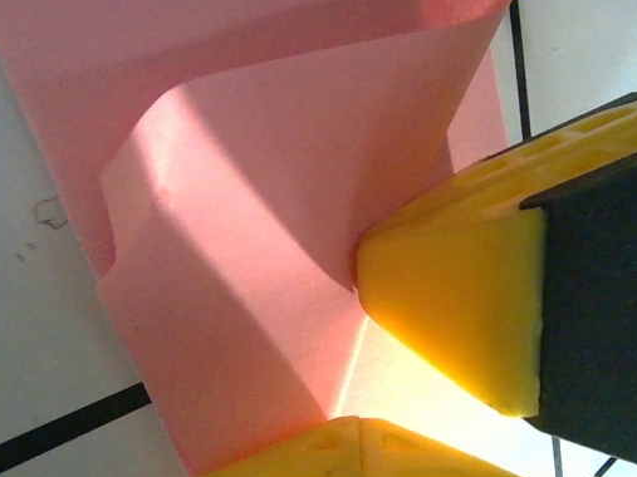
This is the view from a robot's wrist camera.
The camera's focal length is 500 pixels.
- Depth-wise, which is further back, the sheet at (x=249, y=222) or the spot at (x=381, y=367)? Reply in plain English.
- The spot at (x=381, y=367), I'd say.
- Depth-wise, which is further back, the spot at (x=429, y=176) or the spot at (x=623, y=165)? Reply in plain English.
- The spot at (x=429, y=176), I'd say.
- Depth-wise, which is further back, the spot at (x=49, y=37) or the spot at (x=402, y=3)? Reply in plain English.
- The spot at (x=402, y=3), I'd say.
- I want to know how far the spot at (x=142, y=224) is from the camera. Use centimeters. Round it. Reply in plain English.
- It's roughly 7 cm from the lens.
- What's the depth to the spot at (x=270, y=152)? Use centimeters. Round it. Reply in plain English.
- Somewhere near 9 cm.
